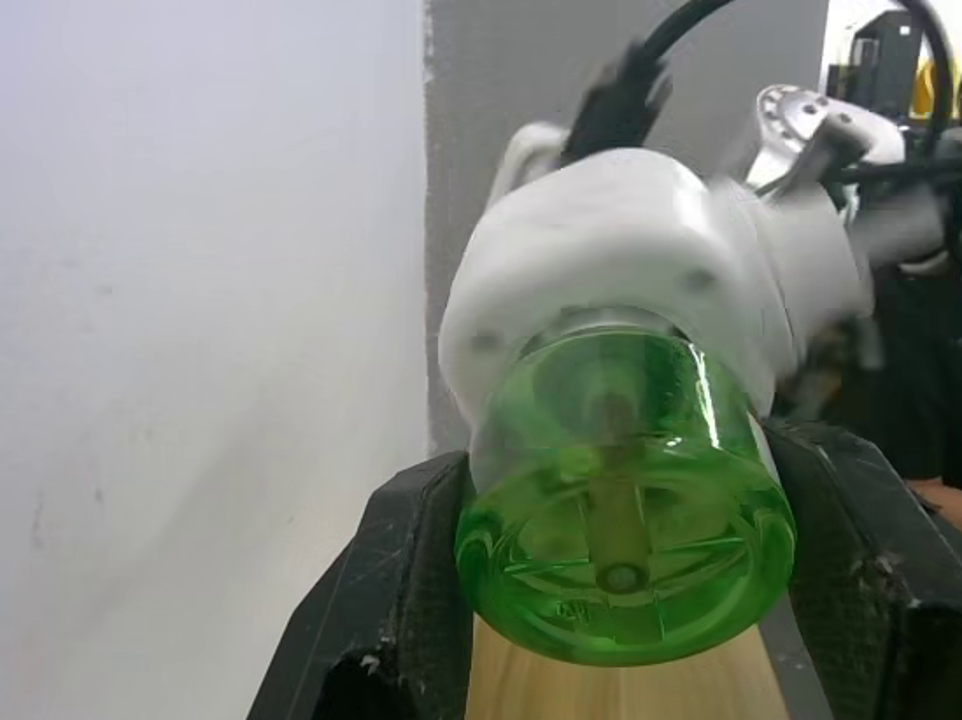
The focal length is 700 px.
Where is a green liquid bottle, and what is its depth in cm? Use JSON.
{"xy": [624, 538], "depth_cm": 8.4}
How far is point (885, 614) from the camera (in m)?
0.063
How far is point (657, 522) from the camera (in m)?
0.083
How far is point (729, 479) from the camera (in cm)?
7.9
